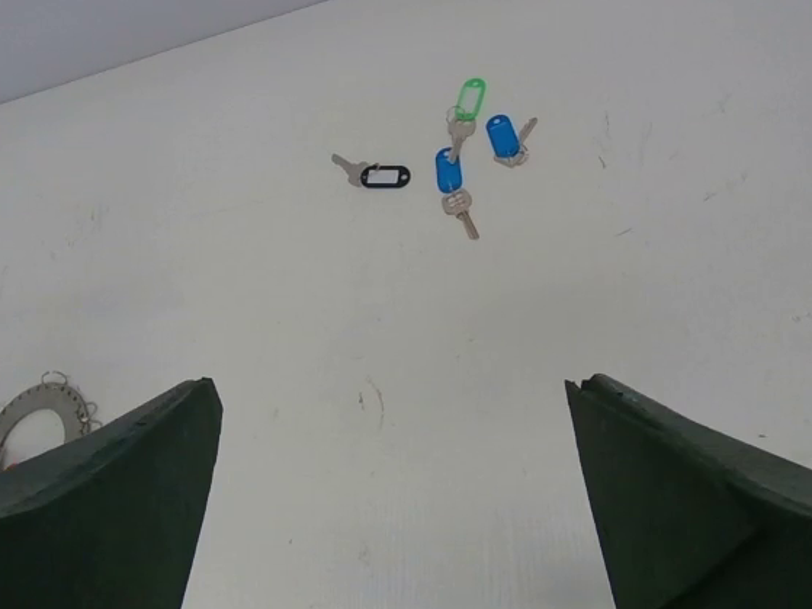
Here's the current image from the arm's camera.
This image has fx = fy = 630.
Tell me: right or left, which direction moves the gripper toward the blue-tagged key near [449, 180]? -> right
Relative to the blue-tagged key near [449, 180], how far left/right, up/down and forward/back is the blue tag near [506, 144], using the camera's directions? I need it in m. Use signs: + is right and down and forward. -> +0.049, -0.031, -0.006
